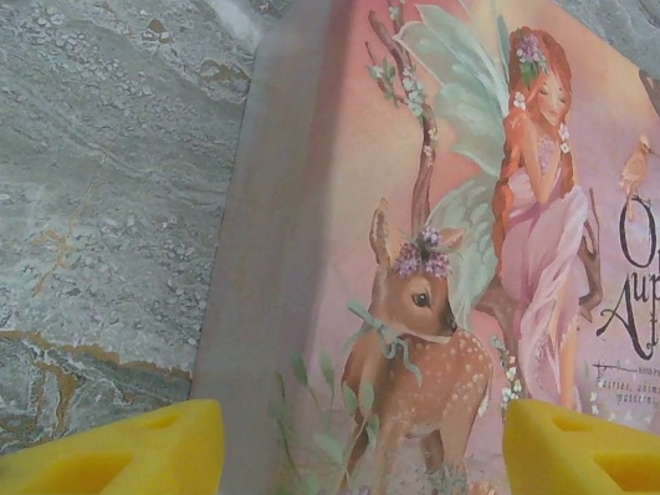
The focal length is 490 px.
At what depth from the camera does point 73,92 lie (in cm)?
16.5

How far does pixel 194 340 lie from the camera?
0.176m

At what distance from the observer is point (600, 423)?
0.249 ft

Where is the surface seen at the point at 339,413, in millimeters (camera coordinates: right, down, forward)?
(2, 35, 103)

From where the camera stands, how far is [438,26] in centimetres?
13.1

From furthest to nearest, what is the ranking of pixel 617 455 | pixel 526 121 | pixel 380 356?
pixel 526 121, pixel 380 356, pixel 617 455

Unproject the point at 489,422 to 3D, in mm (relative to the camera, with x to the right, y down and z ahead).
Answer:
(42, 46, 126)

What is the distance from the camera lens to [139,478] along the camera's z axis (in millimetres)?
65

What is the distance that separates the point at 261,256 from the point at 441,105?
0.064 m

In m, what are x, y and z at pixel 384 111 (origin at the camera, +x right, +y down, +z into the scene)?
(0.013, -0.033, 0.118)

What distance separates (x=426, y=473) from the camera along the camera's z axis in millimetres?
112

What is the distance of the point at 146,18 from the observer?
180 millimetres

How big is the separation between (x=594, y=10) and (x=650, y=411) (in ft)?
0.965

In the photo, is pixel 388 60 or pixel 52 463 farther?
pixel 388 60

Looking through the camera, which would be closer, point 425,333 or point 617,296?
point 425,333

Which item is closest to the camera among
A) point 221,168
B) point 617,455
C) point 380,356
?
point 617,455

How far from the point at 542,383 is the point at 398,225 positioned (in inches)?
2.70

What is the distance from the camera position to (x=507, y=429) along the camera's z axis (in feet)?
0.294

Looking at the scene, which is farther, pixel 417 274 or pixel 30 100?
pixel 30 100

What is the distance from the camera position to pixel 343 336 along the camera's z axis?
10.6cm

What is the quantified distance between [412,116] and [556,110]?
6.3cm

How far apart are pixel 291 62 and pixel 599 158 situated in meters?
0.111

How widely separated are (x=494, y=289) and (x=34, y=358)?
0.454 ft
